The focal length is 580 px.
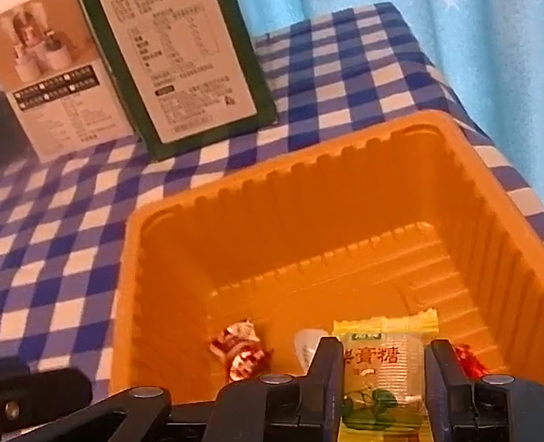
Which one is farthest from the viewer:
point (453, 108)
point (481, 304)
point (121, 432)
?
point (453, 108)

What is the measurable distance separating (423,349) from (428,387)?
0.015 meters

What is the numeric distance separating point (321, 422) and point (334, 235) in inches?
11.28

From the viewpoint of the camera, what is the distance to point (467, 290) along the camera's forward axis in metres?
0.318

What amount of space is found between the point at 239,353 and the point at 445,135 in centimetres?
17.0

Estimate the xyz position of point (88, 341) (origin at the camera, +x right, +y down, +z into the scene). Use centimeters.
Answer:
(-12.9, 8.2, 39.4)

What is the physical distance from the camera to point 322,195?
36.6cm

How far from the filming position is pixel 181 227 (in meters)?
0.371

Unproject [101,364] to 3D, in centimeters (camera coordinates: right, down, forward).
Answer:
(-11.4, 9.3, 37.2)

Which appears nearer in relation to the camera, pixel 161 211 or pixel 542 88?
pixel 161 211

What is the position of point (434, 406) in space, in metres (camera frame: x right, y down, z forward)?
(0.030, 0.035, 0.105)

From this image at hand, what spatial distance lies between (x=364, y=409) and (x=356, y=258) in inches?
9.58

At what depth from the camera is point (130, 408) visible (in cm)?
8.9

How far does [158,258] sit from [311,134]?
19.2cm

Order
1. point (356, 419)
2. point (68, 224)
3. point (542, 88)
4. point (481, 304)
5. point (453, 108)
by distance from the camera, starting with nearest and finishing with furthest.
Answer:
point (356, 419)
point (481, 304)
point (453, 108)
point (68, 224)
point (542, 88)

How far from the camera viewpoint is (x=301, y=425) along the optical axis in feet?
0.298

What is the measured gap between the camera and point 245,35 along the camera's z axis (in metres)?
0.479

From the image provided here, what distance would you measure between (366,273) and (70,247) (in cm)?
26.2

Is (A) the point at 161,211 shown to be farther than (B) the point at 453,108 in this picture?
No

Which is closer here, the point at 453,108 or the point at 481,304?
the point at 481,304

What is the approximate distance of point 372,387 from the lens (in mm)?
129

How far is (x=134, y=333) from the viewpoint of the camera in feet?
0.963

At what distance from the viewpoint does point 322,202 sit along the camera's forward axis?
0.367 metres
